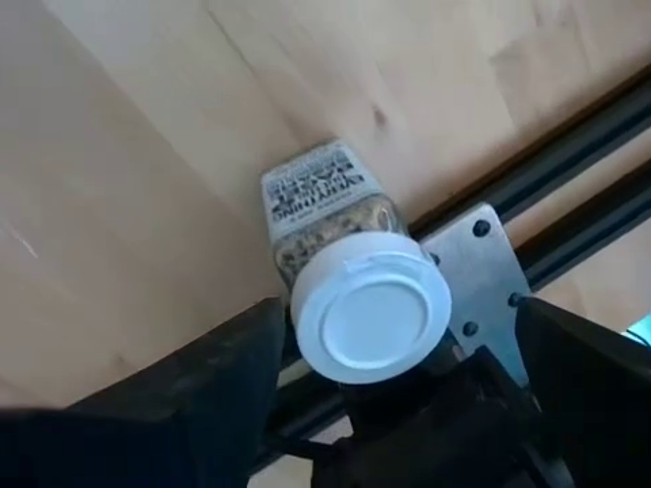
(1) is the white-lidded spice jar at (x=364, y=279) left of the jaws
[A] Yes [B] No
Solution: A
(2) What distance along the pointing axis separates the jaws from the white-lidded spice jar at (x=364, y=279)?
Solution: 0.2 inches
